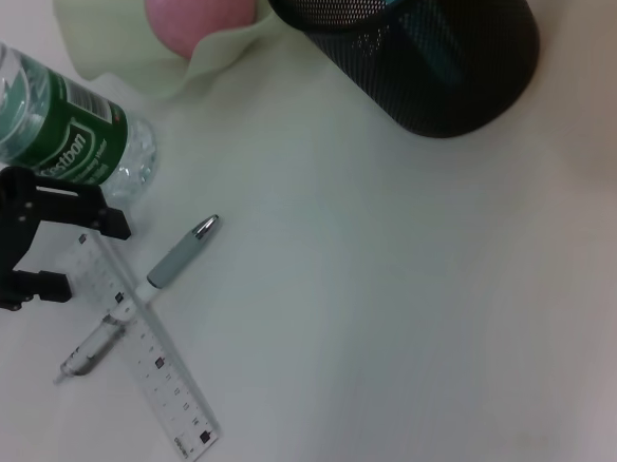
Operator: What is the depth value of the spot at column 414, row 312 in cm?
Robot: 29.1
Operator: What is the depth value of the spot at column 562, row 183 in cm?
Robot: 27.1
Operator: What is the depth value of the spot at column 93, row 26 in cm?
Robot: 40.9
